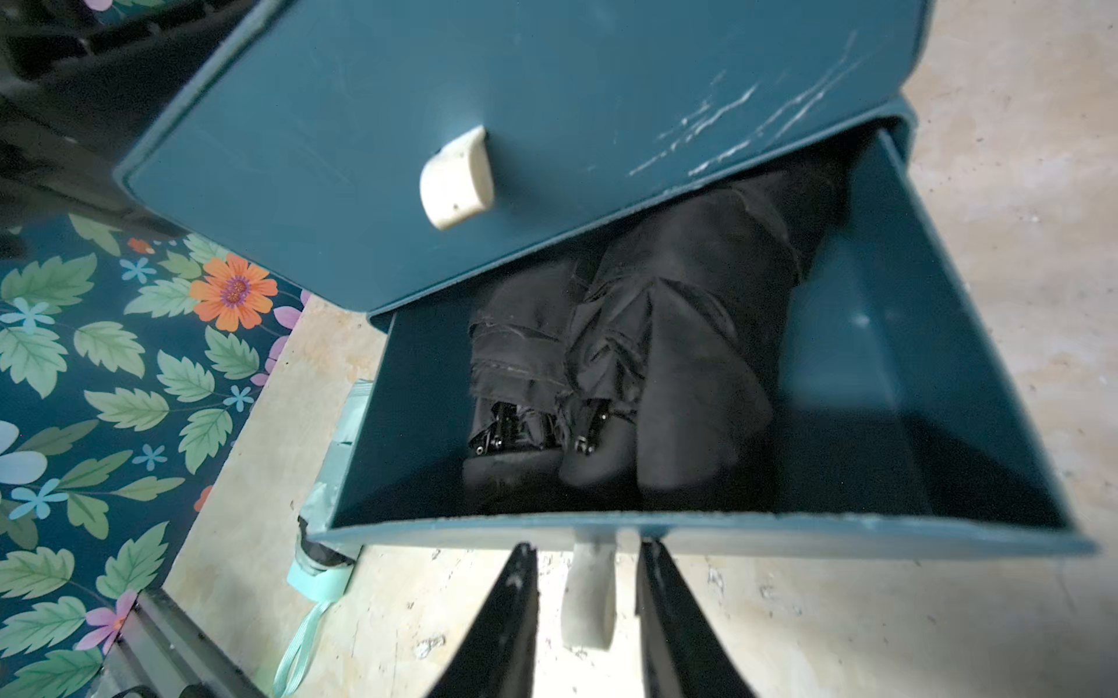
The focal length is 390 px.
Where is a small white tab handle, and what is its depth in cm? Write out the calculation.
Position in the image: (456, 178)
Opposite edges: (420, 196), (489, 165)
Apparent span = sqrt((489 - 420)**2 + (196 - 165)**2) = 76 px
True span ~ 1.6 cm
Distance = focal length * true span / apparent span = 390 * 1.6 / 76 = 8.2 cm
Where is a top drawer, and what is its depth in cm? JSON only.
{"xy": [626, 100], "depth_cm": 8.2}
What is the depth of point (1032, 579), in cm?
14.3
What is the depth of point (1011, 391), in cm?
8.3
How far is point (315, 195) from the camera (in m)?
0.107
